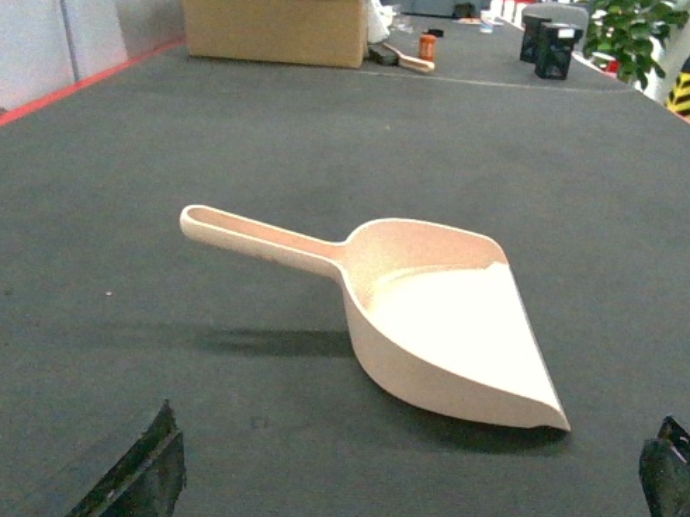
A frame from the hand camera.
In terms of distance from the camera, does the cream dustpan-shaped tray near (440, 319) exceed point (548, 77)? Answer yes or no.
no
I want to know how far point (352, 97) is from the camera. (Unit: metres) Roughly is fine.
1.21 metres from the camera.
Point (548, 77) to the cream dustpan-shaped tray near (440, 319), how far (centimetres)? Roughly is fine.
About 130 centimetres apart.
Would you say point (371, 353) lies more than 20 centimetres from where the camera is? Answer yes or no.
yes
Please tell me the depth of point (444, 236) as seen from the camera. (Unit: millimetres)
Approximately 548 millimetres.
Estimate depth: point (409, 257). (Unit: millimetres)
The depth is 543 millimetres.
